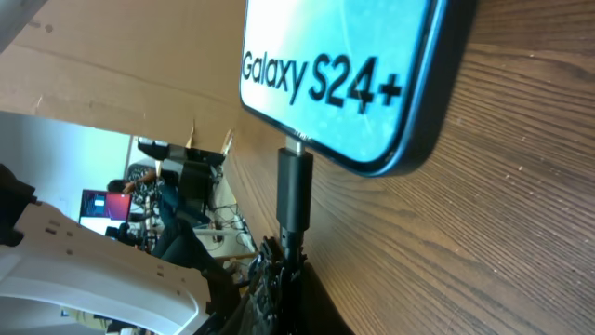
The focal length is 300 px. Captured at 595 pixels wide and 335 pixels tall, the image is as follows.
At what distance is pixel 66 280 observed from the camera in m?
0.246

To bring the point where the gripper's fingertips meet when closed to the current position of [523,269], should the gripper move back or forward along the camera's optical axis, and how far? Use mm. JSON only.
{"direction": "forward", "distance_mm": 119}

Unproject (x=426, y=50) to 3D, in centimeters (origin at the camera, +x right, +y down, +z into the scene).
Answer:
(1.7, -1.5, 4.0)

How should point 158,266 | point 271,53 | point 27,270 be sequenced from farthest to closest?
point 158,266
point 27,270
point 271,53

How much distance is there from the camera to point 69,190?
3.487m

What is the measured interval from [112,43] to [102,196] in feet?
7.278

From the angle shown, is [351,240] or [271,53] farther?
[351,240]

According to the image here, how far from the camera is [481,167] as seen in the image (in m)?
0.251

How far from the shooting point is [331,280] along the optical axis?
39.4cm

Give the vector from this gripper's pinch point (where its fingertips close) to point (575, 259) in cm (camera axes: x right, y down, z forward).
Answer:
(18.0, 2.5, 9.6)

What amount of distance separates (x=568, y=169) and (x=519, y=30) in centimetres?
12.0

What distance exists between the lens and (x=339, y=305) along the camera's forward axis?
0.372 meters

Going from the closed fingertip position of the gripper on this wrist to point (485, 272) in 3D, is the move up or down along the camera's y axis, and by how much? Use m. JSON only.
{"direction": "down", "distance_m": 0.048}

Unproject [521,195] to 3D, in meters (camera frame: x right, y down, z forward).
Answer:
(0.168, 0.022, 0.223)

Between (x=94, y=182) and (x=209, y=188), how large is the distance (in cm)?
136.4

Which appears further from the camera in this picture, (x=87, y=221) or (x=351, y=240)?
(x=87, y=221)

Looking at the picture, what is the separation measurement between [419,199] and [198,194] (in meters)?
3.526

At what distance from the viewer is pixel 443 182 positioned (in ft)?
0.914

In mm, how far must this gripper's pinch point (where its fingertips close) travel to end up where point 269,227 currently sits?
488

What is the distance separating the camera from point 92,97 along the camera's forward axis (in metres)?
0.702

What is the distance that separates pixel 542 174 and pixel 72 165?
4.220 metres

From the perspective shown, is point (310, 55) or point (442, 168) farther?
point (442, 168)

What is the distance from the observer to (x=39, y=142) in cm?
326.4

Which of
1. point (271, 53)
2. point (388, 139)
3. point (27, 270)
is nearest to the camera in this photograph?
point (388, 139)

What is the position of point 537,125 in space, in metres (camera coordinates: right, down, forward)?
(0.179, -0.030, 0.220)

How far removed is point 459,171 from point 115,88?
0.752 meters

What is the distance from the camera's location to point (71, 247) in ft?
0.809
